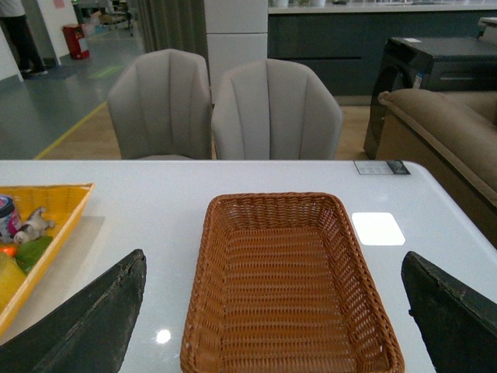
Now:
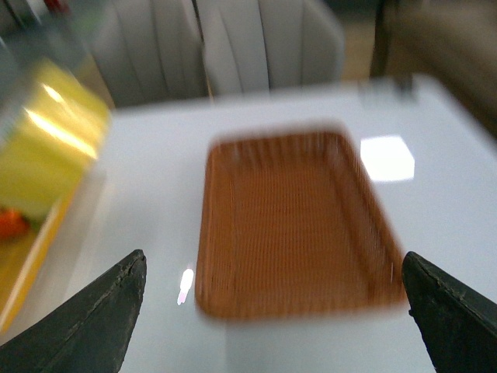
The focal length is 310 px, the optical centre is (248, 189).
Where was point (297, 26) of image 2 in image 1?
[300, 99]
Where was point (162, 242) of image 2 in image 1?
[152, 290]
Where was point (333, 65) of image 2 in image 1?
[331, 137]
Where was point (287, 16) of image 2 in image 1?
[292, 90]
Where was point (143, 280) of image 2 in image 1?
on the gripper
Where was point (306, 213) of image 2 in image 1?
[298, 274]
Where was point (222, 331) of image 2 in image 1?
out of view
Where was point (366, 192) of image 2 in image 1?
[357, 259]
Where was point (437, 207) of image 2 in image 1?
hidden
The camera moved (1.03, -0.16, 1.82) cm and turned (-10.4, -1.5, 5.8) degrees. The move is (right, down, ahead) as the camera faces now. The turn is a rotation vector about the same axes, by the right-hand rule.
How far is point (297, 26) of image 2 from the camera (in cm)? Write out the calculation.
In image 1: (300, 99)
Lens distortion: small
With the camera's turn undone = (300, 99) rotated by (10.4, 1.5, -5.8) degrees = (300, 28)
Disparity in x = 300 - 297 = 3 px, too small to triangulate
Estimated depth ~ 101.0 cm
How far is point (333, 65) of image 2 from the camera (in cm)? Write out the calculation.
In image 1: (331, 137)
Lens distortion: small
With the camera's turn undone = (331, 137) rotated by (10.4, 1.5, -5.8) degrees = (335, 67)
Disparity in x = 335 - 333 = 2 px, too small to triangulate
Estimated depth ~ 100.3 cm
